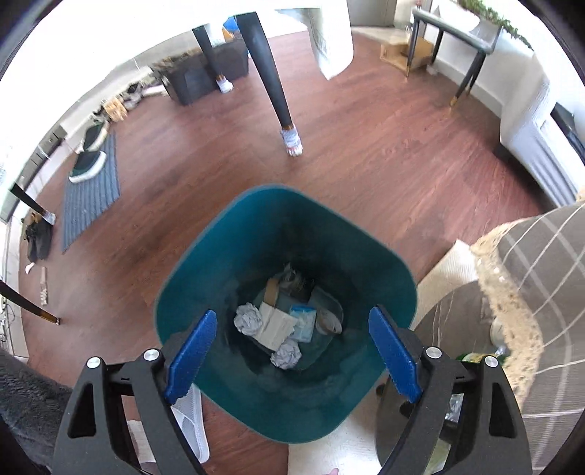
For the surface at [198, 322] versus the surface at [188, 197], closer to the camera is the surface at [198, 322].
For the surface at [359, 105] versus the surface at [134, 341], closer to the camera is the surface at [134, 341].
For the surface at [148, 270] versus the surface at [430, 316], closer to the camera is the surface at [430, 316].
